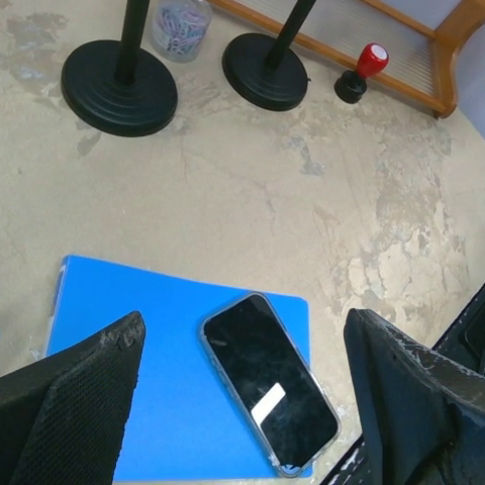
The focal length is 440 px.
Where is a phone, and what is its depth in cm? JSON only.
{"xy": [256, 358], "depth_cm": 38.0}
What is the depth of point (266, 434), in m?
0.358
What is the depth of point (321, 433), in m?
0.378
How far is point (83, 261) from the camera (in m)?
0.346
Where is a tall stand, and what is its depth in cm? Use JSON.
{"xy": [119, 90], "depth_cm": 42.4}
